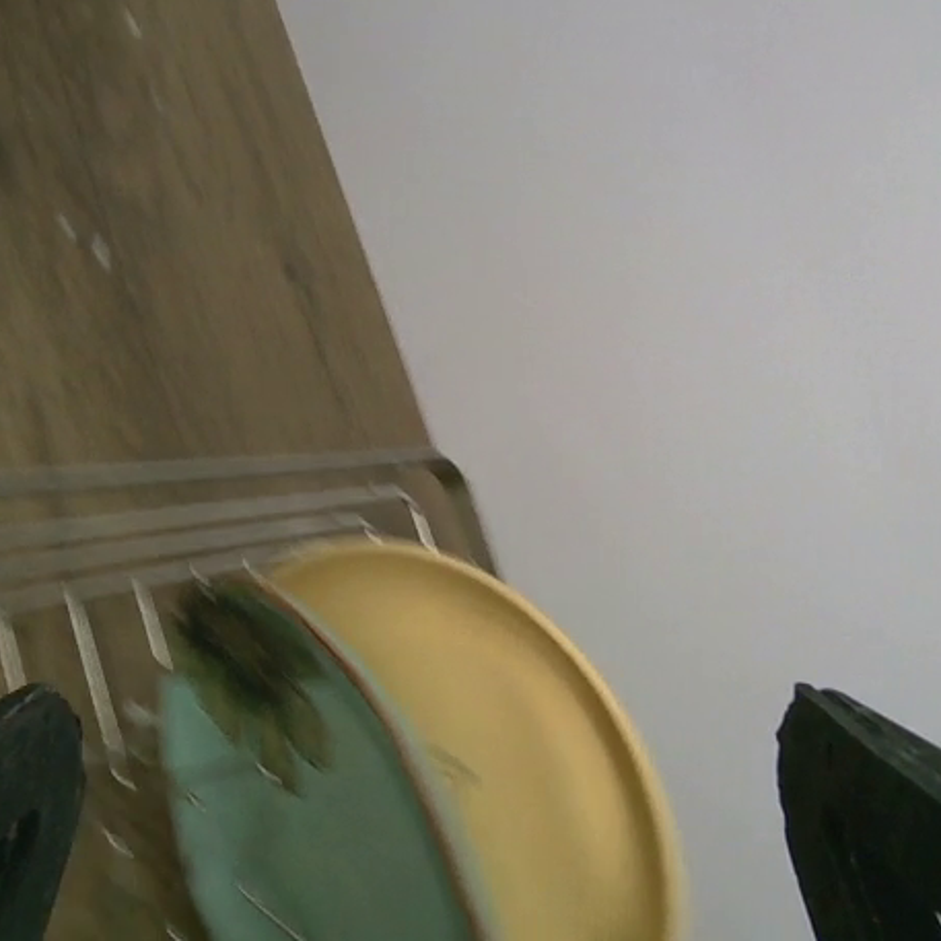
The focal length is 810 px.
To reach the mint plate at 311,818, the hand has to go left.
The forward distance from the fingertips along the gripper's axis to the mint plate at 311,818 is 108mm.
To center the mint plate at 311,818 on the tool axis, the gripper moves 37mm left and 143mm down.
